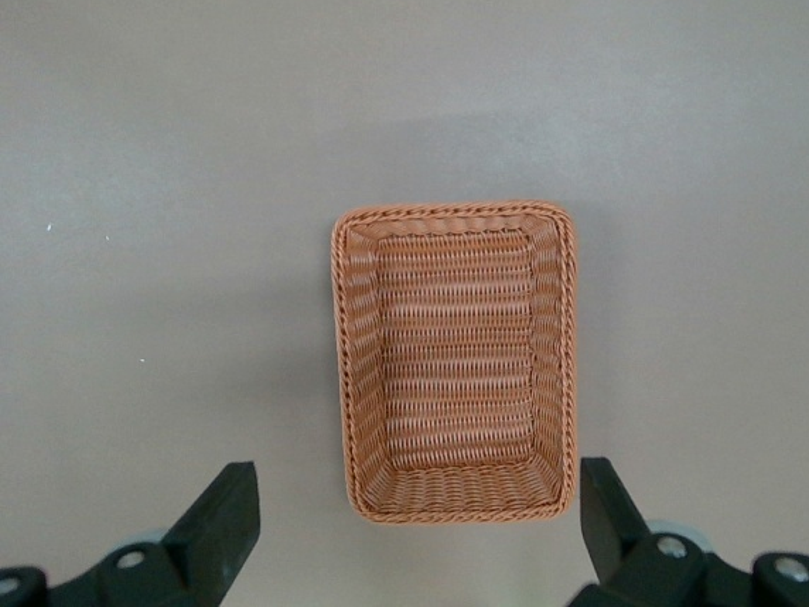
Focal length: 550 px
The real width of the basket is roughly 24.0 cm.
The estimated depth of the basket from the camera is 60.7 cm.
